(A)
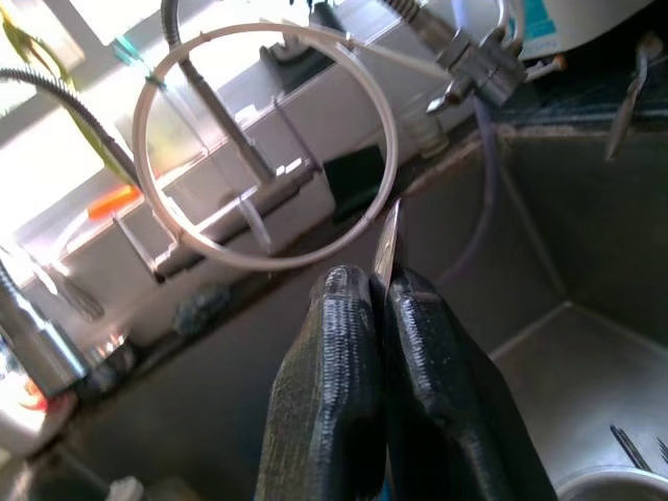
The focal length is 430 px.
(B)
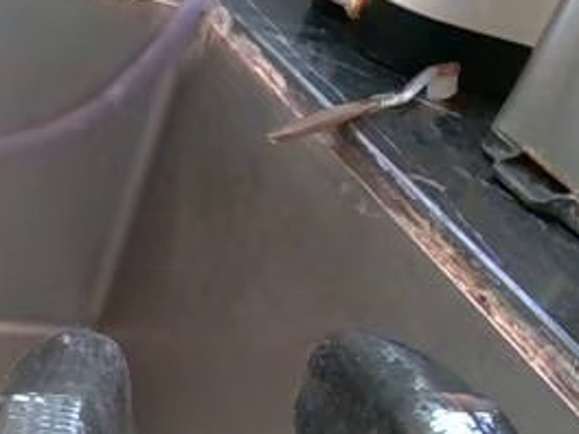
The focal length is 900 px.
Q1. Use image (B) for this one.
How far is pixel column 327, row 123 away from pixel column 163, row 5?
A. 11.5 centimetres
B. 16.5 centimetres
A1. B

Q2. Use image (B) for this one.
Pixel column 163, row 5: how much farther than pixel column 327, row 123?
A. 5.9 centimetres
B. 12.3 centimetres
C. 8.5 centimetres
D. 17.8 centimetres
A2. B

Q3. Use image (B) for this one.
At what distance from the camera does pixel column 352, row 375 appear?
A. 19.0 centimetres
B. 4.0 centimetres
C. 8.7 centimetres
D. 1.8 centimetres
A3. C

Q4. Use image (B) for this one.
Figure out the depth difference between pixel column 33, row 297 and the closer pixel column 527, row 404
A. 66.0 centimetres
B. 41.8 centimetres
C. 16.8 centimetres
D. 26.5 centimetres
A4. D

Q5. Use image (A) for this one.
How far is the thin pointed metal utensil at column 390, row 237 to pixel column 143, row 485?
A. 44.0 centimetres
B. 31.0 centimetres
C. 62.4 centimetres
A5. A

